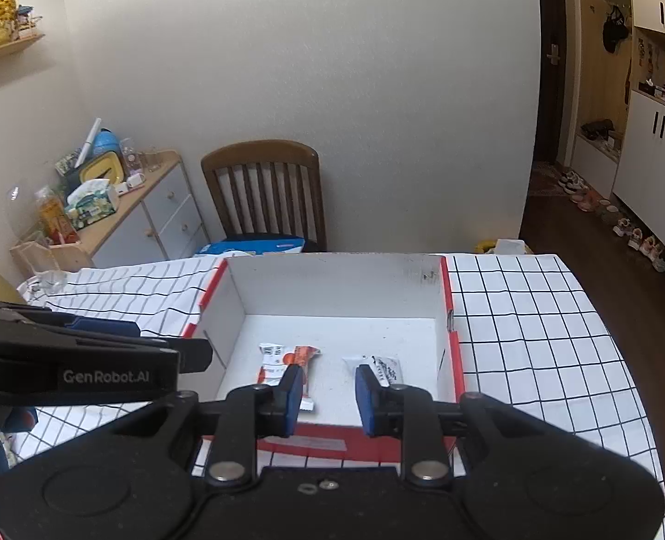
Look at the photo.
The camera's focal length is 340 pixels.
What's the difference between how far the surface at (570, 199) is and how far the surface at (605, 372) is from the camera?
1751 millimetres
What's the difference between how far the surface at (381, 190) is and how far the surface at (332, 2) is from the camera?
402 millimetres
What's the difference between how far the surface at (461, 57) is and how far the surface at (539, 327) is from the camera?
463 millimetres
